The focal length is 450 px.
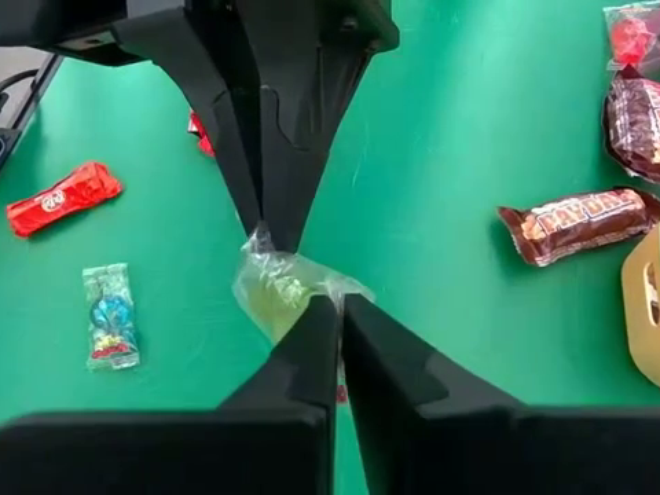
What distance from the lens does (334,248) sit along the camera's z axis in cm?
31.0

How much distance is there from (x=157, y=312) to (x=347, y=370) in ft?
0.778

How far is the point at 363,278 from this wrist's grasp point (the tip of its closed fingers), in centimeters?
19.2

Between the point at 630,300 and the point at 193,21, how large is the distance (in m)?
0.269

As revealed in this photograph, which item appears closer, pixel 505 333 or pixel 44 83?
pixel 505 333

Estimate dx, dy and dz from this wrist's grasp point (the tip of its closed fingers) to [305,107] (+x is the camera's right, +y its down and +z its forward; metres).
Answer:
(-0.008, -0.059, 0.020)

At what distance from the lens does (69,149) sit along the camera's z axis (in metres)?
0.359

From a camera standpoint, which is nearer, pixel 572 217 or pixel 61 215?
pixel 572 217

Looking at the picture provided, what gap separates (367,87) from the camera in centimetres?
36.2

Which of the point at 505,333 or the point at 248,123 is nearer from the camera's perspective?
the point at 248,123

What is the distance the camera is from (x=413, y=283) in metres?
0.297

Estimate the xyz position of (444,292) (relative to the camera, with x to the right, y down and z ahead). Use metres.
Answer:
(0.073, 0.029, 0.294)

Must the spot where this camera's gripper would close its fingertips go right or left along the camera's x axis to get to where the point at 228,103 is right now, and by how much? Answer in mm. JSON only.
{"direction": "left", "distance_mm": 31}

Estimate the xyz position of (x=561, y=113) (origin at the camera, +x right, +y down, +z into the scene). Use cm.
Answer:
(16.9, -9.8, 34.1)

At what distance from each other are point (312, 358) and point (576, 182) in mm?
306

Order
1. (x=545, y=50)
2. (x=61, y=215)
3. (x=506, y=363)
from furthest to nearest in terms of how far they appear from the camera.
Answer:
(x=545, y=50)
(x=61, y=215)
(x=506, y=363)

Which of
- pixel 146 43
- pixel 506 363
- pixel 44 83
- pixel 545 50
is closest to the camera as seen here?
pixel 146 43

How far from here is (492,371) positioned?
0.274m

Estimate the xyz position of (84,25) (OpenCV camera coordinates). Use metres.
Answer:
(-0.087, -0.079, 0.150)

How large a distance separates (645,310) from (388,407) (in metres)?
0.236

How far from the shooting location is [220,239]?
1.041ft

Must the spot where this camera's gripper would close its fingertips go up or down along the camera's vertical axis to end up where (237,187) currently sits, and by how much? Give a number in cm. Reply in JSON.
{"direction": "up", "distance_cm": 3.7}

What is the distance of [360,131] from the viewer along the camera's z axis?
1.136 feet

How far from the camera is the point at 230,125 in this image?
13.4cm

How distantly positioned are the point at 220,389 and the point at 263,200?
0.180 metres

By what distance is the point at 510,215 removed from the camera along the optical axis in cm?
29.7

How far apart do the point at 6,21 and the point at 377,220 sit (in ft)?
0.771
